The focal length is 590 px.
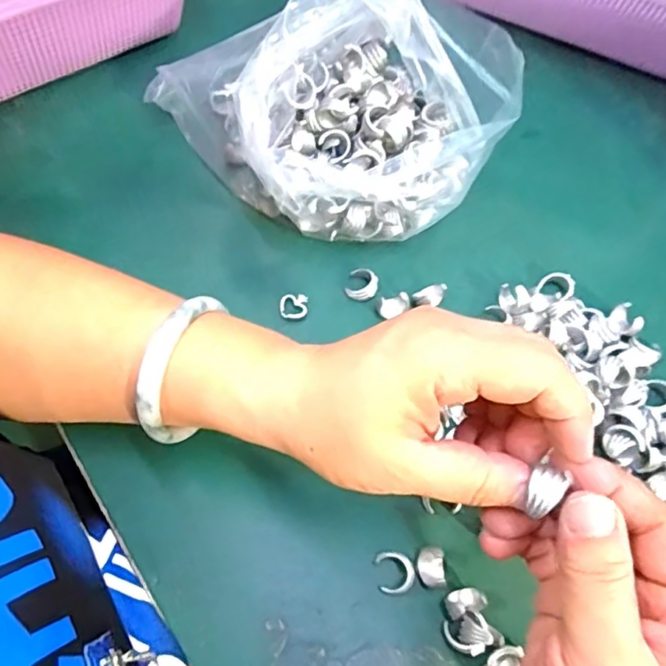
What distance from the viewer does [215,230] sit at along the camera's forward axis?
368mm

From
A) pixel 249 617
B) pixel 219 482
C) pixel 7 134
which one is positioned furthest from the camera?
pixel 7 134

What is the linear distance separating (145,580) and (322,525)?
9.1 centimetres

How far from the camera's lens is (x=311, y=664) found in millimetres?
268

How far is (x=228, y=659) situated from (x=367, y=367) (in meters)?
0.160

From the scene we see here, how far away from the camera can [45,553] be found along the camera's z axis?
18.3 cm

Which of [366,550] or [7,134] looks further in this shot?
[7,134]

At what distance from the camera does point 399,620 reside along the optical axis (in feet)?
0.921

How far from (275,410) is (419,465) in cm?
5.6

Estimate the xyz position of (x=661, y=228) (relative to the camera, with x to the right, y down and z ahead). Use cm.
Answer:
(21.4, -6.8, 40.9)

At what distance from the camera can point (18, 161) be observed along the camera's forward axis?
1.225 ft

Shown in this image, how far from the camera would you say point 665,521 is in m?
0.203

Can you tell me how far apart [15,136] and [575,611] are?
0.410 m

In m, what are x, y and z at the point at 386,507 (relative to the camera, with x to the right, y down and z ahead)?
(0.027, 0.091, 0.305)

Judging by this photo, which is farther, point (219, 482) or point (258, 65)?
point (258, 65)

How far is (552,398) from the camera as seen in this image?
0.651 feet

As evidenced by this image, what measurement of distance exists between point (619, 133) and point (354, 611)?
1.244 ft

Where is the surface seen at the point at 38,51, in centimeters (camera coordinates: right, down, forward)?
(-18.6, -17.7, 36.0)

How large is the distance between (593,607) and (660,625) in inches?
0.92

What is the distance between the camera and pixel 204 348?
0.793 feet

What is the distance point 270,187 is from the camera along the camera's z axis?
13.14 inches

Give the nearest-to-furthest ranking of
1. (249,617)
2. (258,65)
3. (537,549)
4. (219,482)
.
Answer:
1. (537,549)
2. (249,617)
3. (219,482)
4. (258,65)

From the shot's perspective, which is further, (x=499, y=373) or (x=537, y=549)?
(x=537, y=549)
